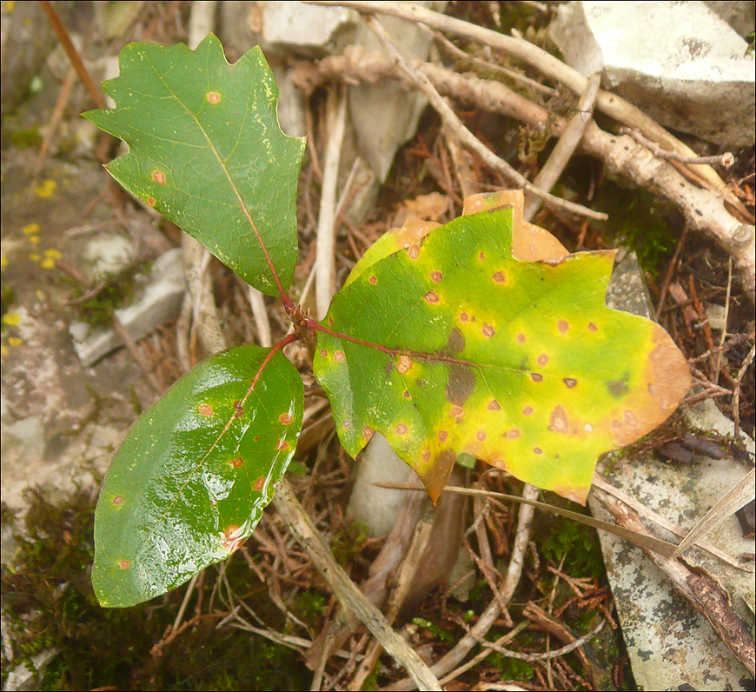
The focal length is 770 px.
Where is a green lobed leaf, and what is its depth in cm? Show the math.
Pixel: (494, 359)
Edges: (319, 333), (686, 388)
Size in pixels = √((686 − 319)² + (388 − 333)²) = 371 px
True size ≈ 5.9 cm
Distance = focal length × true size / size in pixels = 770 × 5.9 / 371 = 12.2 cm
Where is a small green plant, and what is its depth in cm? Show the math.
Pixel: (377, 340)
Edges: (112, 175), (673, 409)
Size in pixels = √((673 − 112)² + (409 − 175)²) = 608 px
True size ≈ 9.9 cm
Distance = focal length × true size / size in pixels = 770 × 9.9 / 608 = 12.5 cm
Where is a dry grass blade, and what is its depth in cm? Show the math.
Pixel: (561, 512)
Edges: (376, 483), (676, 546)
Size in pixels = √((676 − 376)² + (546 − 483)²) = 307 px
True size ≈ 5.7 cm
Distance = focal length × true size / size in pixels = 770 × 5.7 / 307 = 14.3 cm
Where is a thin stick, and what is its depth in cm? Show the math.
Pixel: (466, 133)
Edges: (365, 22), (605, 220)
Size in pixels = √((605 − 365)² + (220 − 22)²) = 311 px
True size ≈ 6.7 cm
Distance = focal length × true size / size in pixels = 770 × 6.7 / 311 = 16.6 cm
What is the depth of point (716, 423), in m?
0.156
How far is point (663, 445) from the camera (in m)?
0.156
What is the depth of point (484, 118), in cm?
18.4
